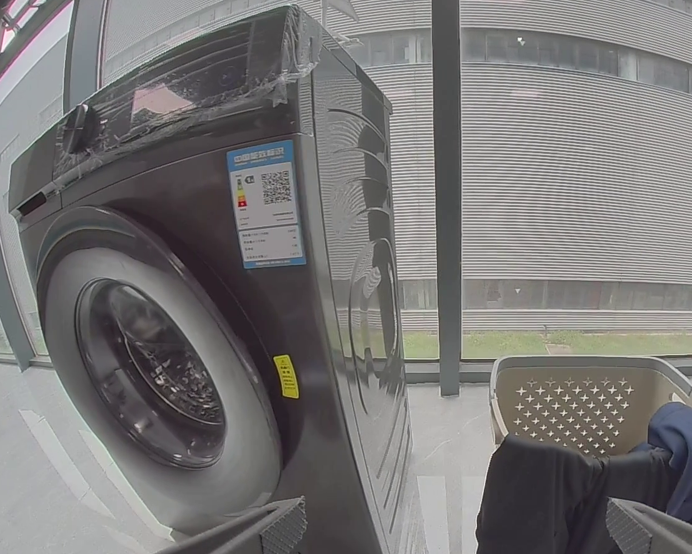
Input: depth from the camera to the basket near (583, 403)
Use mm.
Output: That's 507 millimetres.
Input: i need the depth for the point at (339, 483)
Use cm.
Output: 38.7 centimetres or so.
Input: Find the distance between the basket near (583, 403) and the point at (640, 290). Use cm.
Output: I get 69.7 centimetres.
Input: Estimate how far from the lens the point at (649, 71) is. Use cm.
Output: 67.9 centimetres, roughly.
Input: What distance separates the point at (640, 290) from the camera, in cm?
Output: Its depth is about 85.2 centimetres.
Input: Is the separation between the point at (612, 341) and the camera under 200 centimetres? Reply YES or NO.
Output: YES
